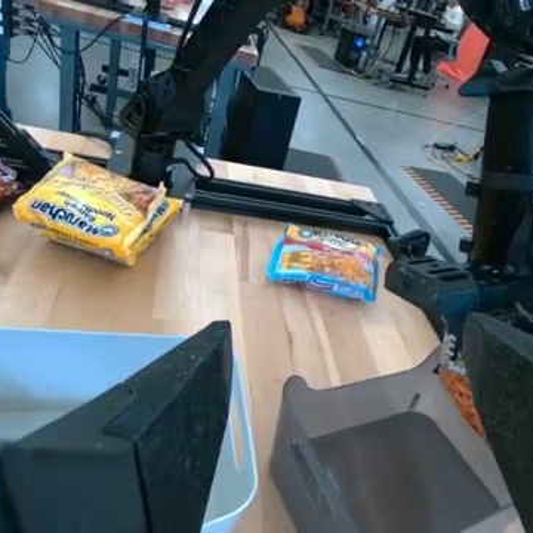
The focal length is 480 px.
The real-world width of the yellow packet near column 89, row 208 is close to 12.7 cm.
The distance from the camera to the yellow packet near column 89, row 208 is 50.9 cm.
